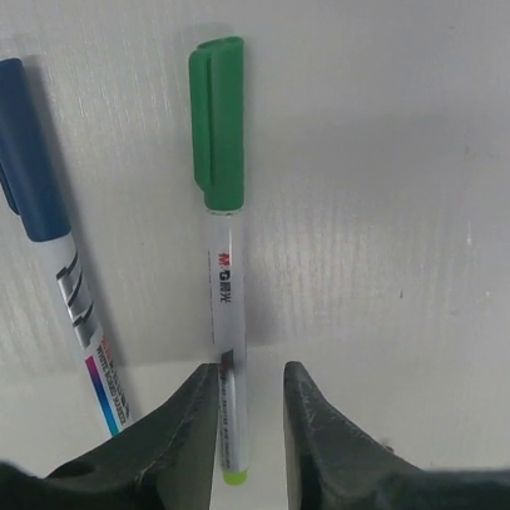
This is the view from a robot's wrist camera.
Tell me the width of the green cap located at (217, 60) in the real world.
The green cap located at (217, 60): about 1.2 centimetres.
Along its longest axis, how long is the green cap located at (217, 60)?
4.1 centimetres end to end.
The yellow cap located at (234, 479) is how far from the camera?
Looks like 17.3 centimetres.
